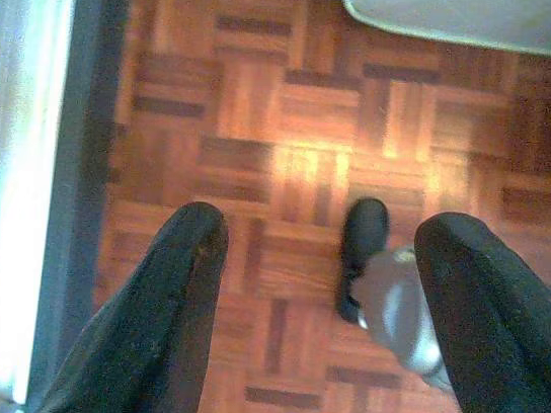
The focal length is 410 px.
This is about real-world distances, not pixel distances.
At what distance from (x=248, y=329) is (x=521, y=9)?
0.610 m

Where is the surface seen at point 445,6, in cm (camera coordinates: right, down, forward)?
(22.9, -27.1, 53.9)

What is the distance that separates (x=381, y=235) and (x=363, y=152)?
137mm

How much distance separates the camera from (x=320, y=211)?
0.665 meters

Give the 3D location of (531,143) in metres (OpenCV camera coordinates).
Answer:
(0.410, -0.102, 0.636)

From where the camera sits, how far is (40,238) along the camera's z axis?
591 millimetres

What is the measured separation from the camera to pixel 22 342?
1.944 feet

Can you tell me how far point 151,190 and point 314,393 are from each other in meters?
0.427

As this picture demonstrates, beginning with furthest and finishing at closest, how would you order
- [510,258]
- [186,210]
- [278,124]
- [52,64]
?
[278,124], [52,64], [186,210], [510,258]

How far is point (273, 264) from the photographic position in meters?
0.673

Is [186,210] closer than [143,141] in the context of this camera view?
Yes

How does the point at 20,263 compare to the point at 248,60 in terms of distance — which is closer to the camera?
the point at 20,263

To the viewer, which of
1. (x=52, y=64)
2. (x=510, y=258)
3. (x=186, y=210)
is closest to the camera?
(x=510, y=258)

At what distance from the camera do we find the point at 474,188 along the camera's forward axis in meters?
0.644

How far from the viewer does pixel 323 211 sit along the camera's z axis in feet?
2.180

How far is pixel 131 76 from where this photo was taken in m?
0.690

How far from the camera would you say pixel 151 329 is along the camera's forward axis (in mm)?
63

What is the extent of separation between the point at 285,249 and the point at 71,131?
1.202 feet

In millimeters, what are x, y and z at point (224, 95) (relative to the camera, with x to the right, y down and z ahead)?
(-85, -182, 677)

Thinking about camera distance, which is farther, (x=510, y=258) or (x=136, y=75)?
(x=136, y=75)

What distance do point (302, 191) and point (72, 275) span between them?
0.375 m

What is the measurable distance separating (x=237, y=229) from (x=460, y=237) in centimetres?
60.2

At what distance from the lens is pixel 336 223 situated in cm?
66.3
